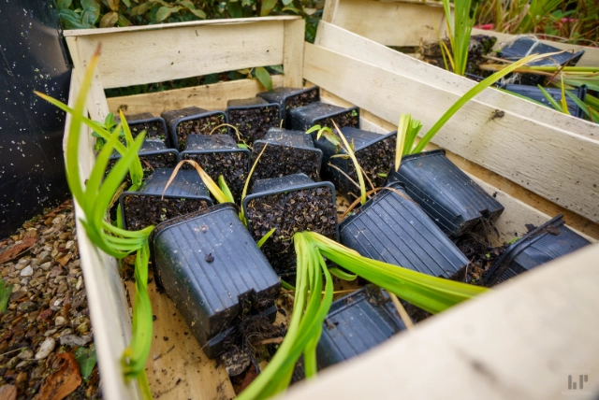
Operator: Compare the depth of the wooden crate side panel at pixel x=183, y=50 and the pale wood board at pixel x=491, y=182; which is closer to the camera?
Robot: It's the pale wood board.
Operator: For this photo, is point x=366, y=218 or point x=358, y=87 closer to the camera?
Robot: It's point x=366, y=218.
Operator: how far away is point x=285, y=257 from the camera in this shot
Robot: Around 42.2 cm.
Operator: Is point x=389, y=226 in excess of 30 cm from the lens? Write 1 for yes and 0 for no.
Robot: 1
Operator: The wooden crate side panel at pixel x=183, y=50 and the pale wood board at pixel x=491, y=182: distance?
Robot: Just about 46.3 cm.
